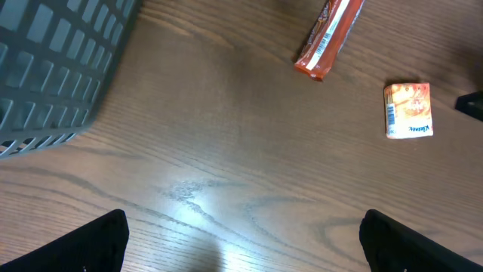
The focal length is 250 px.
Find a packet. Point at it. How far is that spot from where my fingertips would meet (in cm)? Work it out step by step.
Where the fingertips would meet: pixel (240, 223), depth ≈ 9.5 cm
Packet: pixel (339, 14), depth ≈ 32.3 cm
Forward = object depth − fingertip depth = 32.3 − 9.5 = 22.8 cm
Right of the fingertips ≈ 13.0 cm
Down from the fingertips ≈ -19.6 cm
Straight-line distance = √(forward² + right² + down²) = √(22.8² + 13.0² + (-19.6)²) = 32.8 cm
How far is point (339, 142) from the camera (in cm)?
36.0
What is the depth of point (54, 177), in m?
0.34
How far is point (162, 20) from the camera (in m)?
0.34
